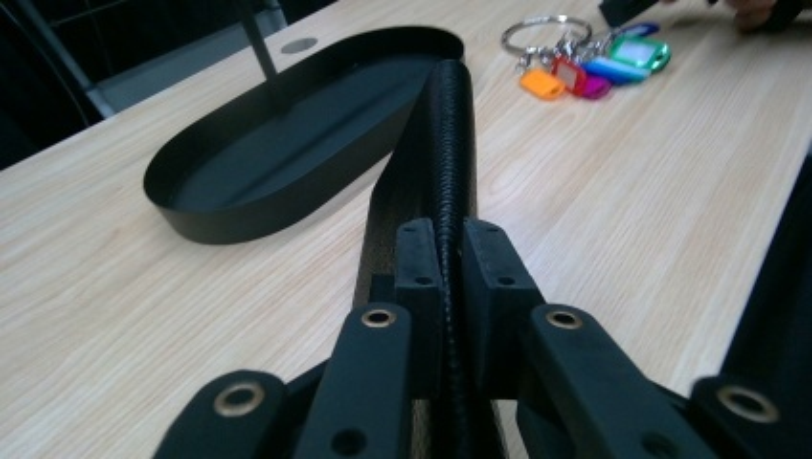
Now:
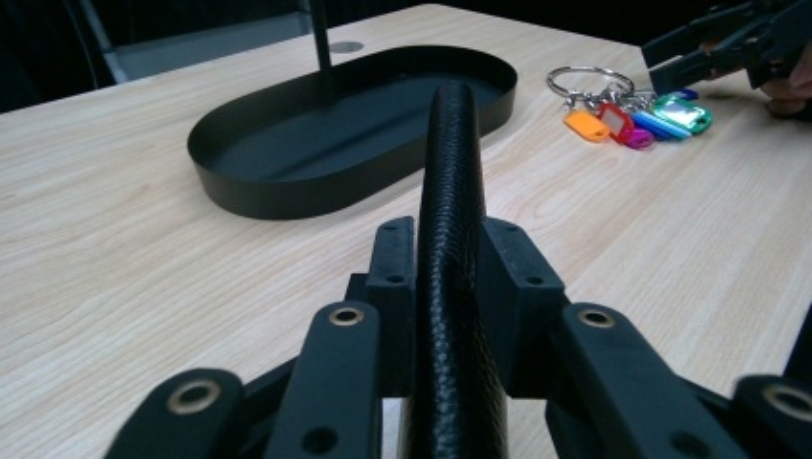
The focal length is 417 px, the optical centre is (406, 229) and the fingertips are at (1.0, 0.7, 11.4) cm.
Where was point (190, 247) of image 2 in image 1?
[161, 284]
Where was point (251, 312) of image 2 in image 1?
[220, 340]
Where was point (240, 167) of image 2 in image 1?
[203, 194]
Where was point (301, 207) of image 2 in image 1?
[260, 226]
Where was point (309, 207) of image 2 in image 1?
[268, 224]
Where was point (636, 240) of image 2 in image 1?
[593, 199]
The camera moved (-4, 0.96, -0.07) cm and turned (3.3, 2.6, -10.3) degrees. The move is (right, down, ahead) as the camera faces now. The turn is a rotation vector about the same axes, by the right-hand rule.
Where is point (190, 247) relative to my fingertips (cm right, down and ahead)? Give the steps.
Same point in image 1: (161, 284)
Lens distortion: small
Corrected for the turn = (161, 284) rotated by (-3.3, -2.6, 10.3) degrees = (125, 262)
Shift in x = 125 - 190 = -65 px
Pixels from centre = 125 - 406 = -281 px
Depth = (focal length * move right - pixels from centre * move ahead) / shift = (417 * (-4) - (-281) * (-0.07)) / (-65) = (-1668 - 19.67) / (-65) = -1687.67 / (-65) = 26.0 cm
Right of the camera = (x - centre x) * depth / focal length = (190 - 406) * 26.0 / 417 = -13.5 cm
Down from the camera = (y - centre y) * depth / focal length = (247 - 229) * 26.0 / 417 = 1.1 cm
Offset = (right, down, depth) - fingertips = (-13.5, 1.1, 26.0) - (1.0, 0.7, 11.4) = (-14.5, 0.4, 14.6) cm
If I closed now, would that point be between the fingertips? no
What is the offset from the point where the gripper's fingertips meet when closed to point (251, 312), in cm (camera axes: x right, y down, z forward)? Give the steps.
Same point in image 1: (220, 340)
Lens distortion: small
Corrected for the turn = (220, 340) rotated by (-3.3, -2.6, 10.3) degrees = (174, 330)
Shift in x = 174 - 251 = -77 px
Pixels from centre = 174 - 406 = -232 px
Depth = (focal length * move right - pixels from centre * move ahead) / shift = (417 * (-4) - (-232) * (-0.07)) / (-77) = (-1668 - 16.24) / (-77) = -1684.24 / (-77) = 21.9 cm
Right of the camera = (x - centre x) * depth / focal length = (251 - 406) * 21.9 / 417 = -8.1 cm
Down from the camera = (y - centre y) * depth / focal length = (312 - 229) * 21.9 / 417 = 4.4 cm
Offset = (right, down, depth) - fingertips = (-8.1, 4.4, 21.9) - (1.0, 0.7, 11.4) = (-9.1, 3.7, 10.5) cm
If I closed now, would that point be between the fingertips? no
